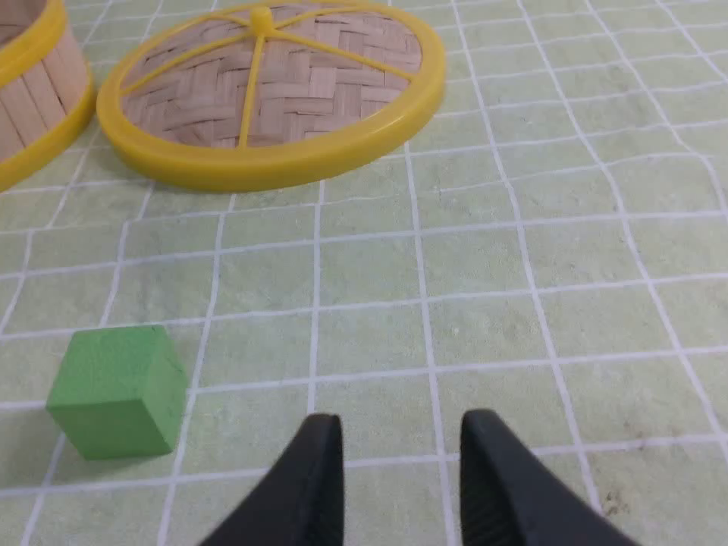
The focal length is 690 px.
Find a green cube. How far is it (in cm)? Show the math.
Position in the image: (118, 390)
Endpoints: (48, 397), (186, 389)
Size in pixels = √((186 - 48)² + (397 - 389)²) = 138 px
Real size ≈ 5.0 cm
Depth = focal length · real size / size in pixels = 690 · 5.0 / 138 = 25.0 cm
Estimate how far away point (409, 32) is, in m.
0.458
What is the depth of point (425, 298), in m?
0.302
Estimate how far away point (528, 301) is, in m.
0.295
